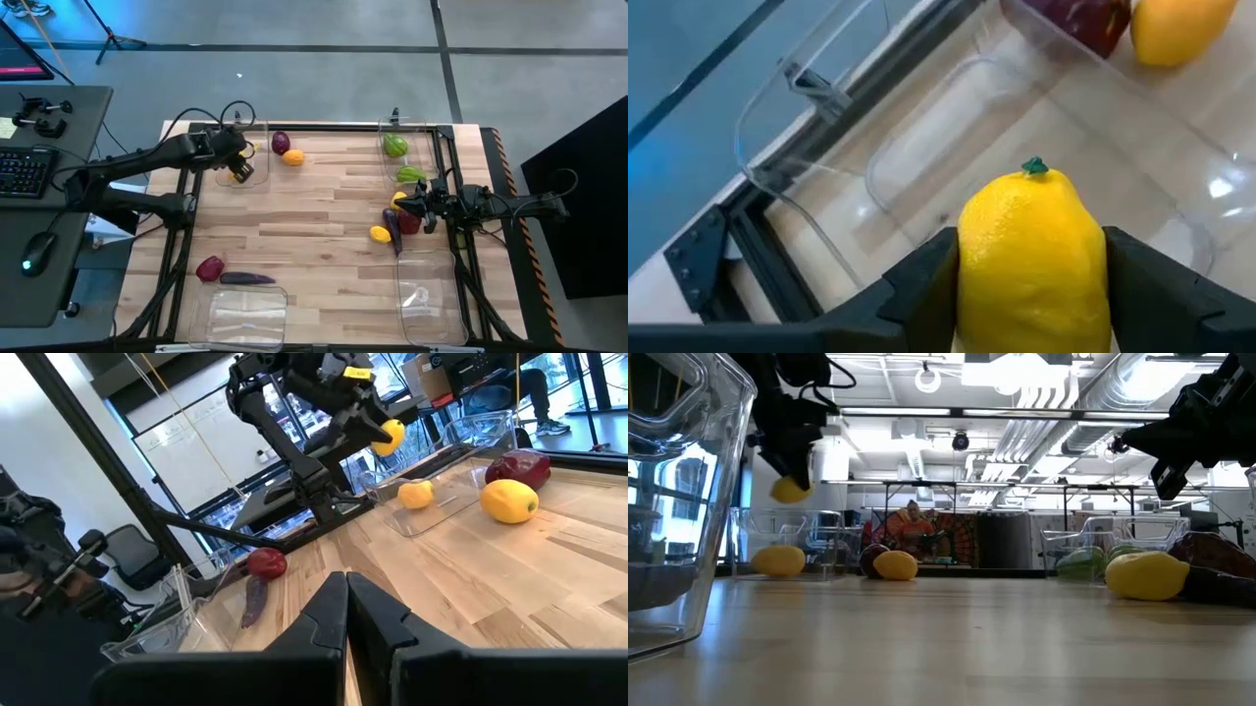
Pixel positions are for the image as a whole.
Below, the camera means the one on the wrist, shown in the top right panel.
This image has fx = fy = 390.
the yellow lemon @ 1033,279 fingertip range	0.8 inches
